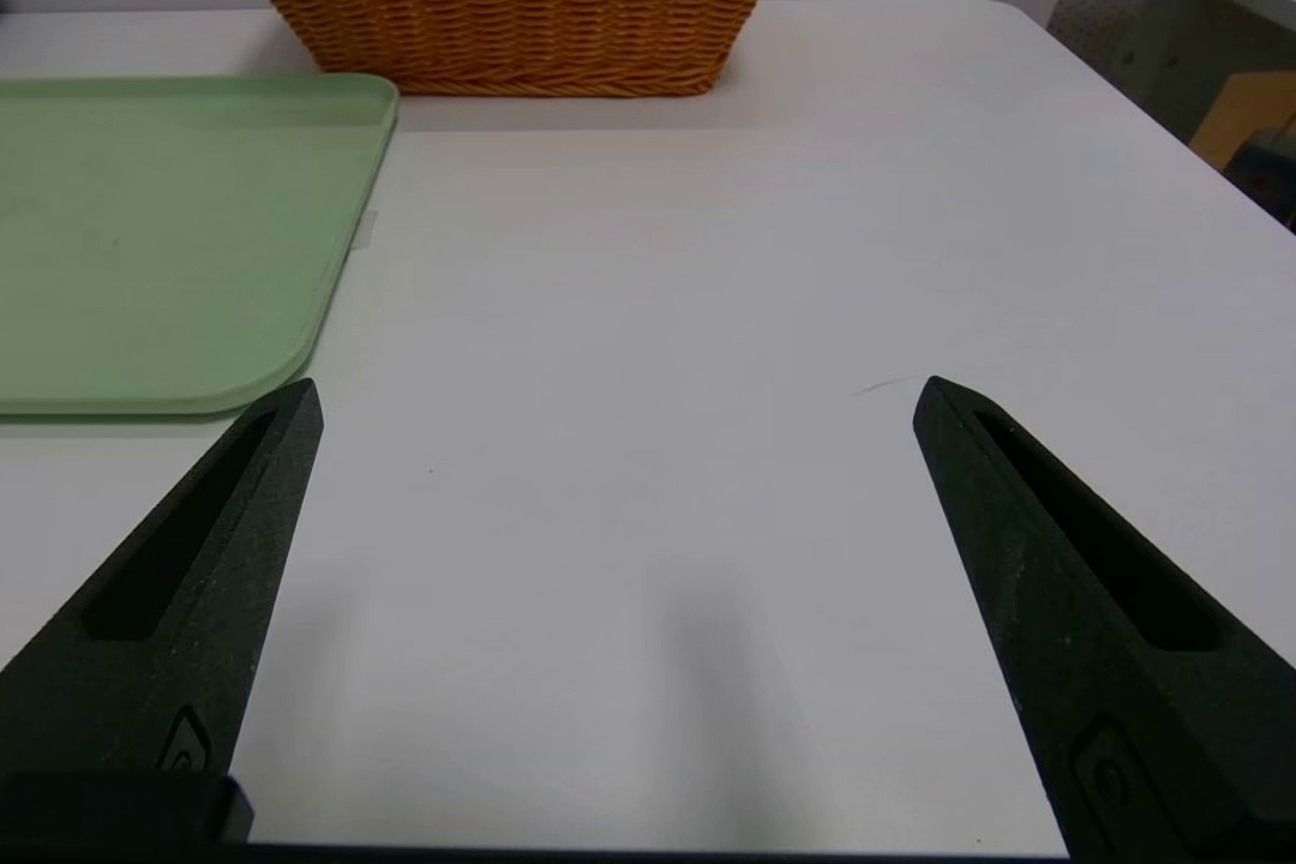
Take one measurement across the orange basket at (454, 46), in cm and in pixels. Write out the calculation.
Real span ≈ 22.7 cm
Edge pixels: (309, 48), (730, 48)
Span in the image = 730 - 309 = 421 px
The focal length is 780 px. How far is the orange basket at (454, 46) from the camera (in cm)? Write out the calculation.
Distance from the camera = focal length * real span / span in the image = 780 * 22.7 / 421 = 42.1 cm
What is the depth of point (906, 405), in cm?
25.9
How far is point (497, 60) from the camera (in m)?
0.42
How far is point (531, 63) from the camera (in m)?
0.42
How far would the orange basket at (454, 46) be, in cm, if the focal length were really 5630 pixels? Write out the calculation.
Distance from the camera = focal length * real span / span in the image = 5630 * 22.7 / 421 = 303.6 cm
